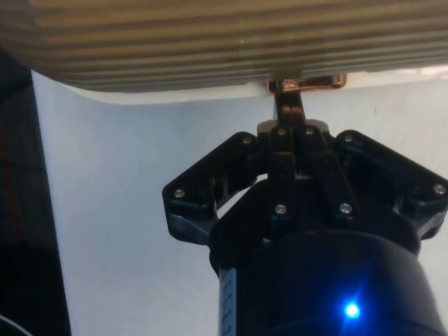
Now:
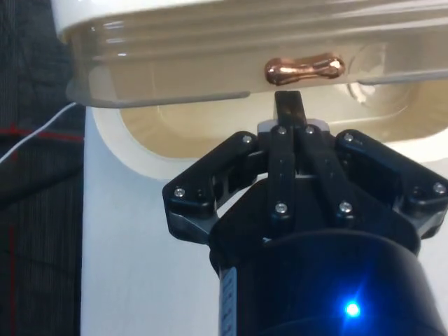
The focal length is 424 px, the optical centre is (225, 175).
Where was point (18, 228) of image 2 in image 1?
[6, 131]
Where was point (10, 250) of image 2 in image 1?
[3, 155]
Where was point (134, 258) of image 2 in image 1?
[109, 187]
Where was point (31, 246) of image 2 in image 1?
[24, 150]
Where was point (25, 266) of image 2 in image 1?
[21, 170]
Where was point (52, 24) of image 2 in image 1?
out of view
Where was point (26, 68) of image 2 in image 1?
out of view
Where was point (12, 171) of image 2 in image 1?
out of view
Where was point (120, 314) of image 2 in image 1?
[101, 247]
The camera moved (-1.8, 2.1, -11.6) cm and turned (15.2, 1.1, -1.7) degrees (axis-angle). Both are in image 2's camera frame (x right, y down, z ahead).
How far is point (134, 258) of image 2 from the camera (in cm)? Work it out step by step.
In image 1: (109, 187)
Lens distortion: small
Without the rotation = (109, 187) rotated by (-15.2, -1.1, 1.7) degrees = (93, 300)
Shift in y = 300 − 258 = 42 px
Pixels from centre = 300 − 175 = 125 px
Depth = (focal length × move down − pixels from centre × move ahead) / shift = (424 × 2.1 − 125 × (-11.6)) / 42 = (890.4 − (-1450)) / 42 = 2340.4 / 42 = 55.7 cm
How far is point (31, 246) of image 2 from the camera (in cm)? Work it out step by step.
In image 1: (24, 150)
Lens distortion: small
Without the rotation = (24, 150) rotated by (-15.2, -1.1, 1.7) degrees = (9, 258)
Shift in x = 9 − 31 = -22 px
Pixels from centre = 9 − 225 = -216 px
Depth = (focal length × move right − pixels from centre × move ahead) / shift = (424 × (-1.8) − (-216) × (-11.6)) / (-22) = (-763.2 − 2505.6) / (-22) = -3268.8 / (-22) = 148.6 cm
